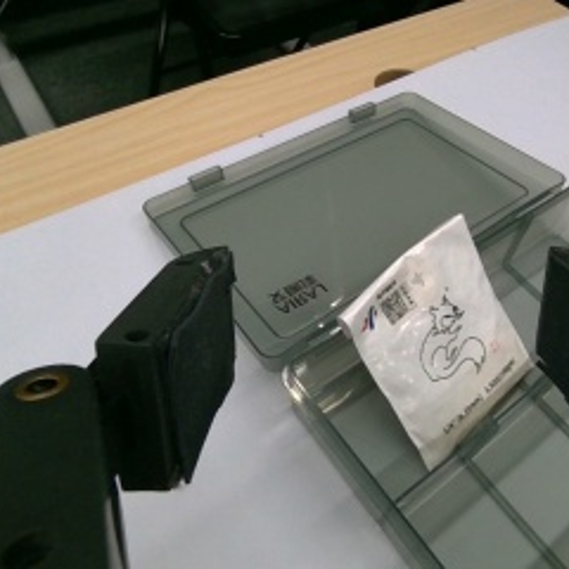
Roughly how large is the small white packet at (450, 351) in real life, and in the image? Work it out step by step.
Actual span ≈ 7.9 cm
Opposite edges: (396, 262), (487, 412)
Span in pixels = √((487 − 396)² + (412 − 262)²) = 175 px
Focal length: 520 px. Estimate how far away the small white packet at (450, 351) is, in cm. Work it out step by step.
Distance from the camera = focal length × actual span ÷ span in pixels = 520 × 7.9 ÷ 175 = 23.5 cm
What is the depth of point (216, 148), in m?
0.351
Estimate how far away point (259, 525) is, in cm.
19.9
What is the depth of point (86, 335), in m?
0.239
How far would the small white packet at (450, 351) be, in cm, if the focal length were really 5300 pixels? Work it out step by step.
Distance from the camera = focal length × actual span ÷ span in pixels = 5300 × 7.9 ÷ 175 = 239.3 cm
